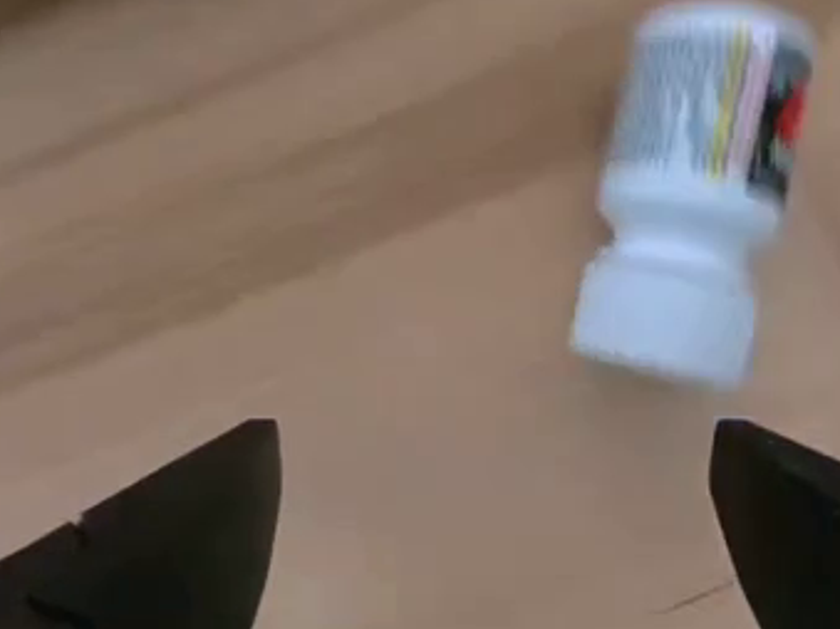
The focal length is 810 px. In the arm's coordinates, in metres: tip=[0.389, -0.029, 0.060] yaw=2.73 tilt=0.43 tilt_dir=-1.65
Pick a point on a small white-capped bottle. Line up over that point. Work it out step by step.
Small white-capped bottle: at (719, 73)
Going straight down, the gripper lands at: (521, 412)
Gap right in the image ≈ 0.038 m
Gap up in the image ≈ 0.066 m
Image right, in the arm's axes = (cos(yaw), sin(yaw)) = (cos(2.73), sin(2.73)) = (-0.916, 0.400)
Image up, in the arm's axes = (-sin(yaw), cos(yaw)) = (-0.400, -0.916)
Move = gap right · image right + gap up · image up = 0.038 · (-0.916, 0.400) + 0.066 · (-0.400, -0.916) = (-0.061, -0.045) m
Goal = tip + move = (0.389, -0.029) + (-0.061, -0.045) = (0.328, -0.074) m
Distance to move = √((-0.061)² + (-0.045)²) = 0.076 m
Lined up before the move (within 0.02 m)? 0.076 ≥ 0.02, so no
